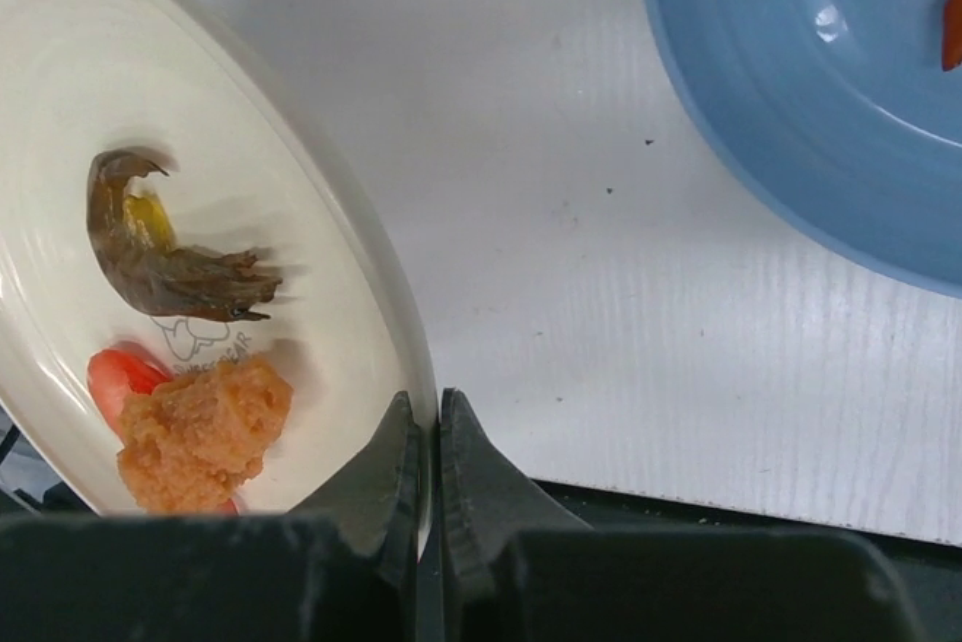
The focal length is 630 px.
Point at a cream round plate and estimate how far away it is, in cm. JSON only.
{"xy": [40, 66], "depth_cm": 15.3}
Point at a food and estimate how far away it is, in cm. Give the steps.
Pixel: (172, 280)
Endpoints: (89, 184), (236, 320)
Size in the image = √((236 - 89)² + (320 - 184)²) = 200 px
Real size ≈ 5.4 cm
Distance = focal length × real size / size in the image = 630 × 5.4 / 200 = 17.0 cm
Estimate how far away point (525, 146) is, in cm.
21.6
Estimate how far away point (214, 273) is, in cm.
16.1
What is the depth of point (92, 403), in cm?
21.4
